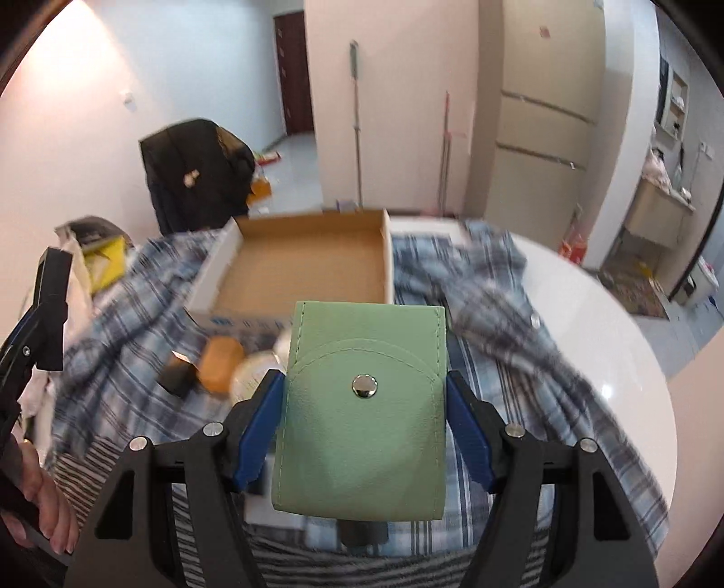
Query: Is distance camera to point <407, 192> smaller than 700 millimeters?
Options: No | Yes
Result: No
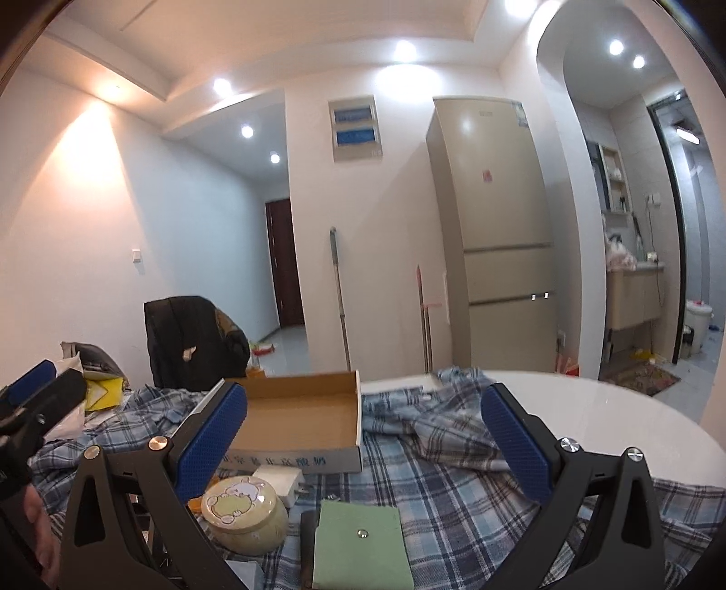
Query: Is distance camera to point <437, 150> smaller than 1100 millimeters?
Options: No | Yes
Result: No
